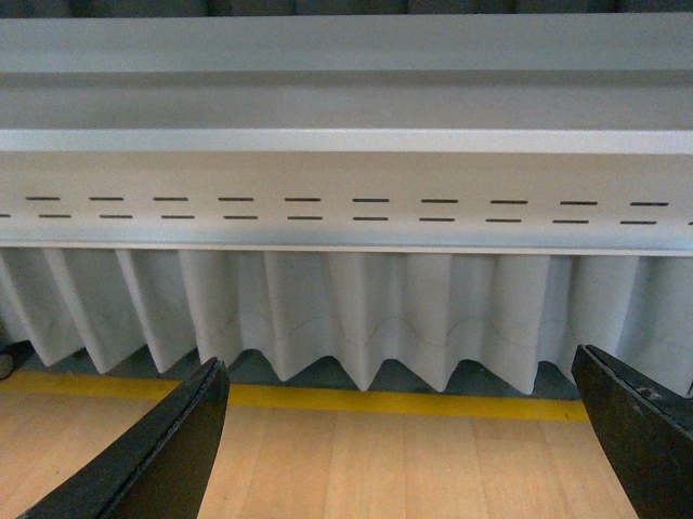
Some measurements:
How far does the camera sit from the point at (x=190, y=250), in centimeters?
about 65.3 cm
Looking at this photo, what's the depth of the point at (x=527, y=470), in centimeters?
about 66.5 cm
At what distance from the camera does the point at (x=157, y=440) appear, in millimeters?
about 72 mm
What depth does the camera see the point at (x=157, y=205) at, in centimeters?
about 62.2 cm
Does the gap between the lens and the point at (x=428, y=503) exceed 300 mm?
yes
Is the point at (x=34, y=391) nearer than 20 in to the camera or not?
no
